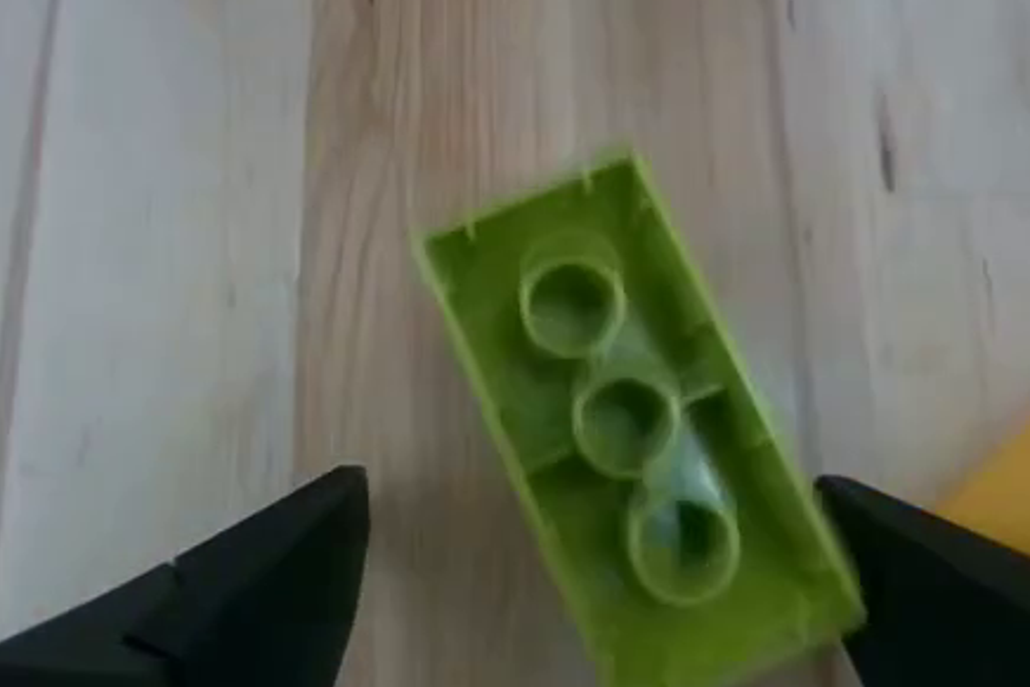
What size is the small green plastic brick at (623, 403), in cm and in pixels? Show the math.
True span ≈ 6.3 cm
Edges: (529, 196), (748, 675)
Span in the image = √((748 − 529)² + (675 − 196)²) = 527 px
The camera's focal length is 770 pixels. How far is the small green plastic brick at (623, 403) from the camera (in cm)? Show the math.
Distance from the camera = focal length × true span / span in the image = 770 × 6.3 / 527 = 9.2 cm
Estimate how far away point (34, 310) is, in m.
0.120
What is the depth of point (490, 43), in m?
0.127
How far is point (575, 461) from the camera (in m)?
0.095
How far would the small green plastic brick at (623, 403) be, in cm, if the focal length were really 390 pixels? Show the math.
Distance from the camera = focal length × true span / span in the image = 390 × 6.3 / 527 = 4.7 cm
